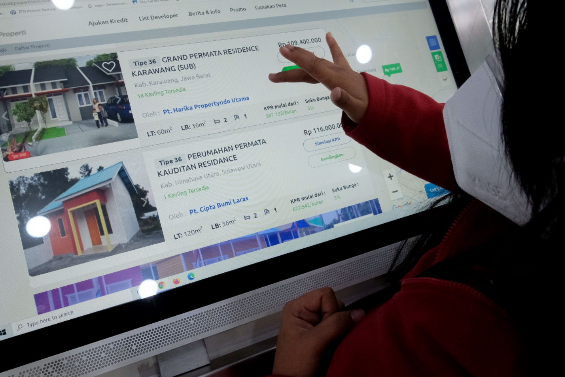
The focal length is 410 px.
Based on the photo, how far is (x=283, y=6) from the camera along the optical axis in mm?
662

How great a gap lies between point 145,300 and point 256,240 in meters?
0.17

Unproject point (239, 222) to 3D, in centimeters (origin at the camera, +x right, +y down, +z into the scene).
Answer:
(-6, 5, 60)

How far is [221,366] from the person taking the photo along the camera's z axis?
0.61m

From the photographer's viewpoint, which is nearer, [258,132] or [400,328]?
[400,328]

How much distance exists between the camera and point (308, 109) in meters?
0.66

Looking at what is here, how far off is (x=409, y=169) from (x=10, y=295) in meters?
0.56

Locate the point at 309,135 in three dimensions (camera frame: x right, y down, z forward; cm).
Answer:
(4, -9, 65)

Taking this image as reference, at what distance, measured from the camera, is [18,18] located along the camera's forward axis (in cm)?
52

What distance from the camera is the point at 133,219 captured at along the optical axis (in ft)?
1.78

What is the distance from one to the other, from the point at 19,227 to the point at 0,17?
0.27 m

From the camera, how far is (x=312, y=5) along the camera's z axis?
26.9 inches

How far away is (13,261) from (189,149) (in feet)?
0.83

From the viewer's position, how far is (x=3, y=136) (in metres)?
0.50

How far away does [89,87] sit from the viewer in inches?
21.4

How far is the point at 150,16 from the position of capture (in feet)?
1.91

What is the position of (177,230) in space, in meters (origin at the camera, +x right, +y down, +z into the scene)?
(-0.14, 0.06, 0.56)

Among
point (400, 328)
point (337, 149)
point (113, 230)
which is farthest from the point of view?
point (337, 149)

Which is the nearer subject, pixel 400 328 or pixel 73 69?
pixel 400 328

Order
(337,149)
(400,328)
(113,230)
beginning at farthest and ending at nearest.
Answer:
(337,149) → (113,230) → (400,328)

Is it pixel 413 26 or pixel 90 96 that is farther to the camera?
pixel 413 26

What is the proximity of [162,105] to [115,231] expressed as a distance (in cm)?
18

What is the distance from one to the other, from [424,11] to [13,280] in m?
0.78
